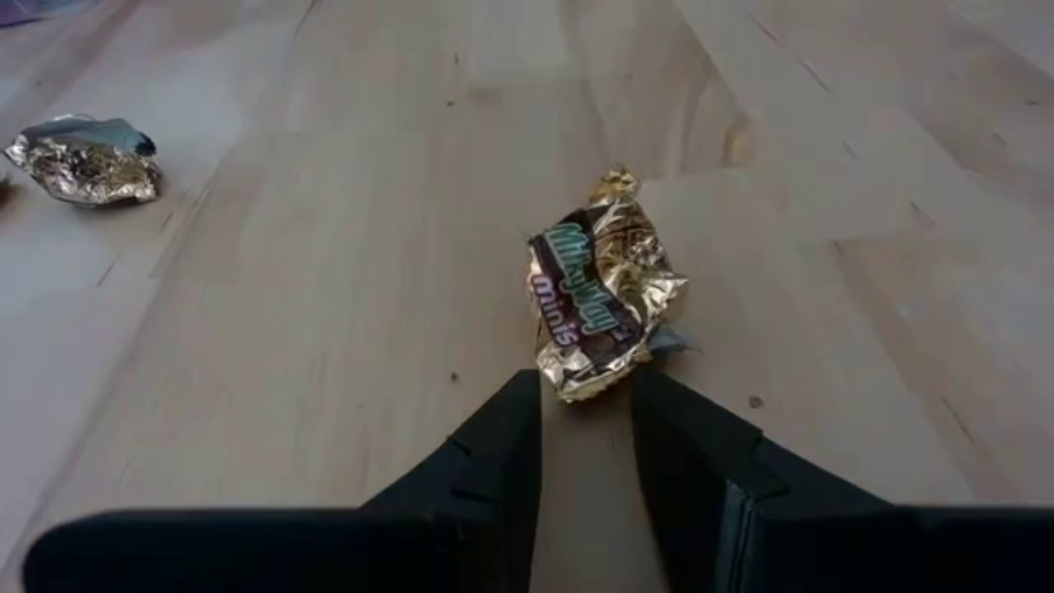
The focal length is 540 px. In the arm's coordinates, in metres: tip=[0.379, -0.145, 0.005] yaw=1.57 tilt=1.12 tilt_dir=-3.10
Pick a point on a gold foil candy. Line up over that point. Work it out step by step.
Gold foil candy: at (596, 305)
Where the gripper would land: (579, 394)
Offset right in the picture ≈ 0.005 m
Offset up in the picture ≈ 0.014 m
Picture right, in the arm's axes = (cos(yaw), sin(yaw)) = (cos(1.57), sin(1.57)) = (0.001, 1.000)
Picture up, in the arm's axes = (-sin(yaw), cos(yaw)) = (-1.000, 0.001)
Move = offset right × picture right + offset up × picture up = 0.005 × (0.001, 1.000) + 0.014 × (-1.000, 0.001) = (-0.014, 0.005) m
Goal = tip + move = (0.379, -0.145) + (-0.014, 0.005) = (0.365, -0.140) m
Distance to move = √((-0.014)² + 0.005²) = 0.015 m
Lined up before the move (within 0.02 m)? 0.015 < 0.02, so yes
